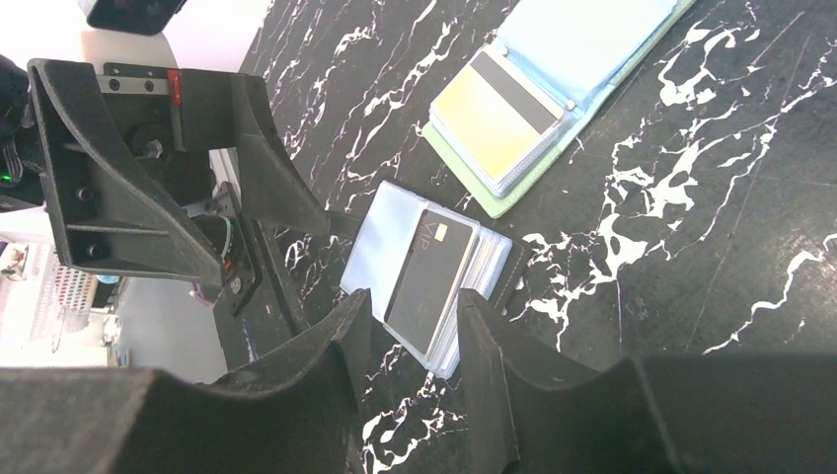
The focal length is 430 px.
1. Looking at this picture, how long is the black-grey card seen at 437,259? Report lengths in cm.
8.4 cm
